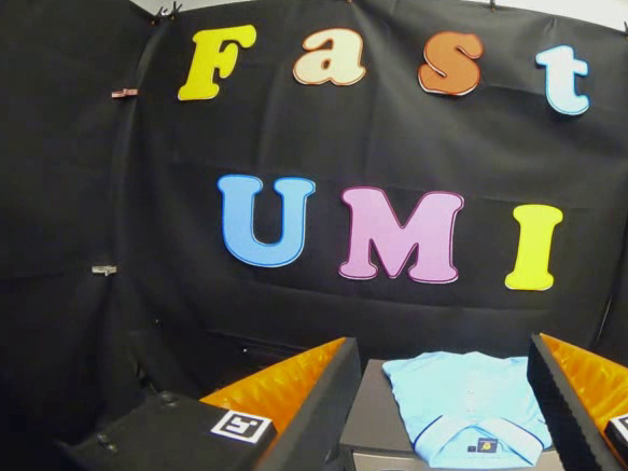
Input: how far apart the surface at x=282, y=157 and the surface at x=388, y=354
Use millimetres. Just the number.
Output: 771
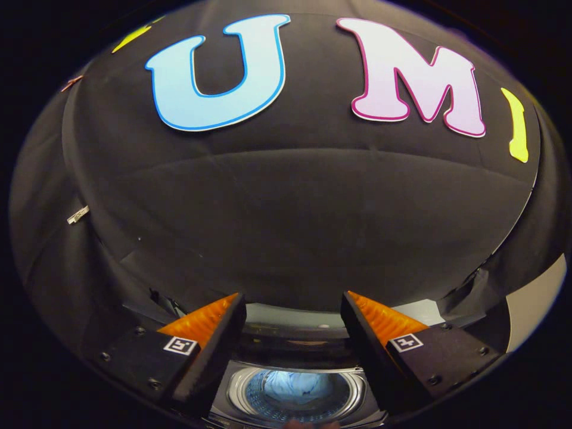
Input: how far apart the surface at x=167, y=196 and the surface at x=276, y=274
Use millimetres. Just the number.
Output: 407
